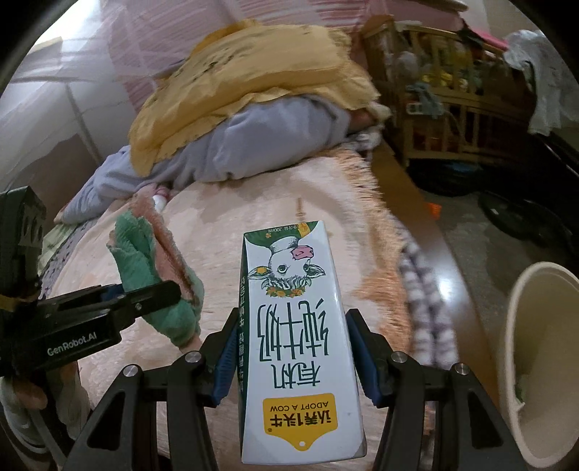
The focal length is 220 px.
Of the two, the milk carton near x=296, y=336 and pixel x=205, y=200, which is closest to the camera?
milk carton near x=296, y=336
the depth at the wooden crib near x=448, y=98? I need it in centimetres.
56.0
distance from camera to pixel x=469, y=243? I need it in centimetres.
70.6
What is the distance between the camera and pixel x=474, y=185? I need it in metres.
0.807
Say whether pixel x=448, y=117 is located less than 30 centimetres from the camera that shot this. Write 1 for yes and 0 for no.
0
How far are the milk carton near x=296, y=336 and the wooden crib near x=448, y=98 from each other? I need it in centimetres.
104.7
